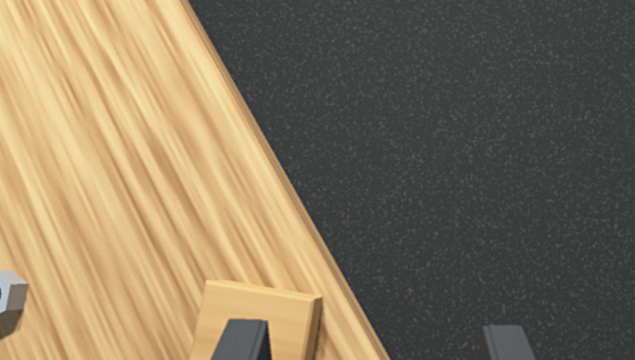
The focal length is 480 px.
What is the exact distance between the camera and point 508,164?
0.776 meters

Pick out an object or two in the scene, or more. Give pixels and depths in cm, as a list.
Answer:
- block [275,307]: 15.7 cm

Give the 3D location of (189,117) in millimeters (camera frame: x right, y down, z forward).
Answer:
(-50, -24, 196)

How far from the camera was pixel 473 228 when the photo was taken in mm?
766

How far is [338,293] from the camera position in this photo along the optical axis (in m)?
0.172

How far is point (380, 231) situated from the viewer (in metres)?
0.794

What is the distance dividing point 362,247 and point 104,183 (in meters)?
0.629

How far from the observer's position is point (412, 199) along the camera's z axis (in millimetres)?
795

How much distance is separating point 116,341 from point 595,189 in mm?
774

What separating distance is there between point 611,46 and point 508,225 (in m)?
0.369

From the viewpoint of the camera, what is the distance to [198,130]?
194 mm

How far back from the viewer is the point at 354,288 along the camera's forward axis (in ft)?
2.572

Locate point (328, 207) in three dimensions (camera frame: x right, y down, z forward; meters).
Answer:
(0.021, 0.048, 0.819)

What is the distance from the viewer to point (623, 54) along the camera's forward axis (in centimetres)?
77.5
